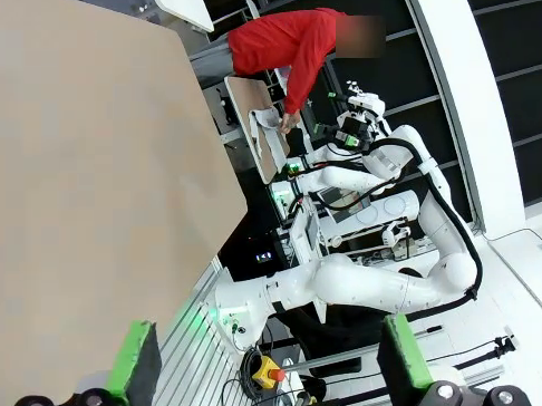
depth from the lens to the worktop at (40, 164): 46 centimetres
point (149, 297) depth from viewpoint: 60 centimetres
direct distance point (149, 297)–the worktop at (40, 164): 27 centimetres
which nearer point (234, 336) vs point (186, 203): point (186, 203)
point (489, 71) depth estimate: 356 centimetres
